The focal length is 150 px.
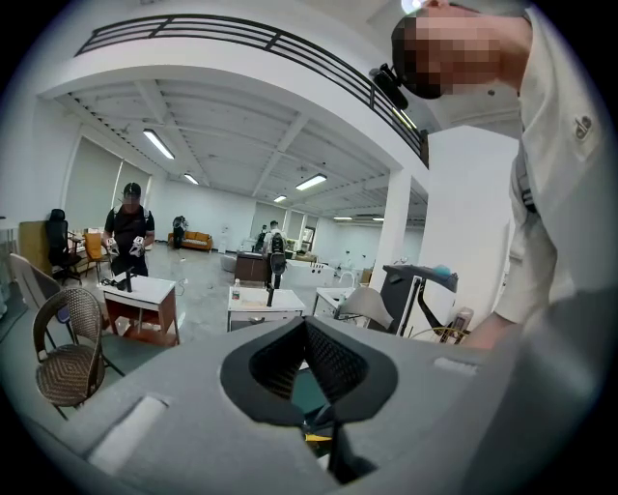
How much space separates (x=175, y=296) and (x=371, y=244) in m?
5.38

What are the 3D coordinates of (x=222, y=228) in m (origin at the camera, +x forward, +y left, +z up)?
(5.035, 3.179, 0.633)

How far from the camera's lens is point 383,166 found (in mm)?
2252

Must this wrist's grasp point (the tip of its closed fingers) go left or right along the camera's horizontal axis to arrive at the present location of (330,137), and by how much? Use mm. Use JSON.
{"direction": "right", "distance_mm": 344}

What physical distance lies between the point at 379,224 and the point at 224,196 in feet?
19.04

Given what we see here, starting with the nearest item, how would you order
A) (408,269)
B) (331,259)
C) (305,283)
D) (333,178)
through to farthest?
(408,269) → (333,178) → (305,283) → (331,259)

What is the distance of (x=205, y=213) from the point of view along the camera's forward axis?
4.71 metres

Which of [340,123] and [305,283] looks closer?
[340,123]

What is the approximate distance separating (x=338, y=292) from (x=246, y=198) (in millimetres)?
4851

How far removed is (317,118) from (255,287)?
3528mm

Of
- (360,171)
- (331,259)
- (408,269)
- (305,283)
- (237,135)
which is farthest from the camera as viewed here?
(331,259)

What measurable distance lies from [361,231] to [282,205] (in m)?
3.10

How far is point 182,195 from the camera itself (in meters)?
4.24

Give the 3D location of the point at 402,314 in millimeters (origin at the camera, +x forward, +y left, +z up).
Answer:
(1123, -871, -635)

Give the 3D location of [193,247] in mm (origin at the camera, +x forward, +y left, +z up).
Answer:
(5015, 4564, -104)

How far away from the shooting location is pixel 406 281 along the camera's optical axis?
1166mm

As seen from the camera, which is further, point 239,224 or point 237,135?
point 239,224

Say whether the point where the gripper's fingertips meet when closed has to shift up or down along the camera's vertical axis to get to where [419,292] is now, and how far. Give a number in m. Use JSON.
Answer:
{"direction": "down", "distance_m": 0.356}

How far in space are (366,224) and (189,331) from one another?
5.51m

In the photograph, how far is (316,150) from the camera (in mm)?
2251

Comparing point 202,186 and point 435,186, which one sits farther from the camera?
point 202,186

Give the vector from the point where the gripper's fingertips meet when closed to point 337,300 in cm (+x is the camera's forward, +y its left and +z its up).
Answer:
(165.3, -37.9, -64.3)

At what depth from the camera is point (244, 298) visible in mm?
1272

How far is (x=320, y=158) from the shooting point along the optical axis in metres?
2.48

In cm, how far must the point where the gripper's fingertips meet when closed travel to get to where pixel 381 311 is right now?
138.6

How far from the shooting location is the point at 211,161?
3065mm

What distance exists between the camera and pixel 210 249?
5249 mm
